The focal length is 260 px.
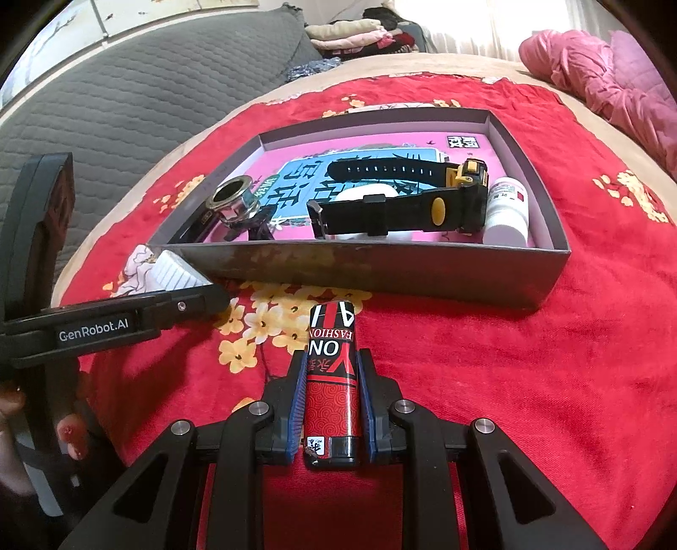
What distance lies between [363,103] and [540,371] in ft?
1.444

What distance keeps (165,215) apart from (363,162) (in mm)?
291

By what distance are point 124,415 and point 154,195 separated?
1.253ft

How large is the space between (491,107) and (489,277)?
1.234 ft

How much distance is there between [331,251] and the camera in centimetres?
12.4

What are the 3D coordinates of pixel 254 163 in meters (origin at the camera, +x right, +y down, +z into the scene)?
(-0.105, -0.166, 0.305)

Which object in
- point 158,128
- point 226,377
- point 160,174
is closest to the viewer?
point 226,377

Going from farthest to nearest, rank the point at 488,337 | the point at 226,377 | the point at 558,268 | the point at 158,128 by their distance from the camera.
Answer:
the point at 158,128 → the point at 226,377 → the point at 488,337 → the point at 558,268

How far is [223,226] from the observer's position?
0.728 feet

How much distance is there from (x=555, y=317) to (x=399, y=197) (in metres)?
0.102

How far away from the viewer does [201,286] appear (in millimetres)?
146

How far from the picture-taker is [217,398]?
0.126 m

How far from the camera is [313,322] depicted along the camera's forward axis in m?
0.127

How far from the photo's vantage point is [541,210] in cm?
10.9

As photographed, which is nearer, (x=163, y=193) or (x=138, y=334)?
(x=138, y=334)

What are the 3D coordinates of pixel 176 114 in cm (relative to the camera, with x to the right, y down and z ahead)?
(-54.2, -60.7, 62.3)

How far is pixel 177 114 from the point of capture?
2.057ft

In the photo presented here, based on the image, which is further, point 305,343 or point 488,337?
point 305,343

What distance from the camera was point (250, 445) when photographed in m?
0.062

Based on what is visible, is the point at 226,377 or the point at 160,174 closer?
the point at 226,377

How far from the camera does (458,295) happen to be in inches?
4.78

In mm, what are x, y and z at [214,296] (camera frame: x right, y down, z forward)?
(-75, 4, 153)

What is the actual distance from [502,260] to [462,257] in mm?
18
